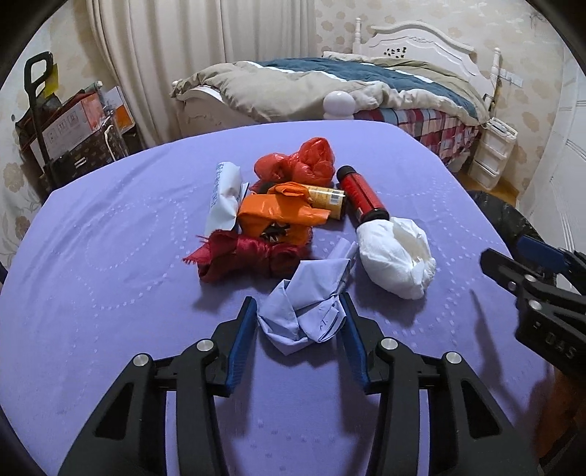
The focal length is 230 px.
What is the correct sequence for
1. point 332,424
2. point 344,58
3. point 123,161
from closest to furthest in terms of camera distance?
point 332,424, point 123,161, point 344,58

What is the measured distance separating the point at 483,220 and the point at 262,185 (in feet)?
0.732

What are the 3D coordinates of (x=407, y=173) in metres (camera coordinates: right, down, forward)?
(0.124, -0.081, 0.219)

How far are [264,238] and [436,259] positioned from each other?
12.8 centimetres

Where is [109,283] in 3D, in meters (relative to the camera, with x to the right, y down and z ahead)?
(-0.158, 0.031, 0.140)

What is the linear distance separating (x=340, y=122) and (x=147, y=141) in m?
1.742

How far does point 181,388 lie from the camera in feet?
0.168

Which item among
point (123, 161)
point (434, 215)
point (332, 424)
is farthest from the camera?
point (123, 161)

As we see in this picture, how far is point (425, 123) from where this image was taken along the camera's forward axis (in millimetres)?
614

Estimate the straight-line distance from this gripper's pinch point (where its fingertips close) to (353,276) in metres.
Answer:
0.042

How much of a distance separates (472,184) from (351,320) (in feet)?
6.193

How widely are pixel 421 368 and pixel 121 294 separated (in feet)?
0.642

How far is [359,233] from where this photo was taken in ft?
0.431

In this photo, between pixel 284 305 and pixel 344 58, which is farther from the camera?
pixel 344 58

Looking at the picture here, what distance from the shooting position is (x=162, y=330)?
120mm

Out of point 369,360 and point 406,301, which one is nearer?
point 369,360

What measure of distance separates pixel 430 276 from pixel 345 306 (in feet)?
0.176

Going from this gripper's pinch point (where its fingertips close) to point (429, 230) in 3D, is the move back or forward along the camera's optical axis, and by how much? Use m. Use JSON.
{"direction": "forward", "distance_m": 0.033}

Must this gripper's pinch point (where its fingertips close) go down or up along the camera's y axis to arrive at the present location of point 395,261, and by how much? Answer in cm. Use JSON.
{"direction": "up", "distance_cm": 2.6}

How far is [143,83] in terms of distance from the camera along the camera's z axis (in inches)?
40.93

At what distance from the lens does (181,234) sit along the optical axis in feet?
0.569

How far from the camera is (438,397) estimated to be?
0.053 m

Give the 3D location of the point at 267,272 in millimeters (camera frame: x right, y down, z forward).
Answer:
(-18, 17, 138)

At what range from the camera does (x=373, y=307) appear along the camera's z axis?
127 mm

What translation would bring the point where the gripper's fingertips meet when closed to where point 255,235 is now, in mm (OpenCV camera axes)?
(-26, -42, 17)

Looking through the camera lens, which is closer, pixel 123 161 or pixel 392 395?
pixel 392 395

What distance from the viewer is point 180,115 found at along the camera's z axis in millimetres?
1273
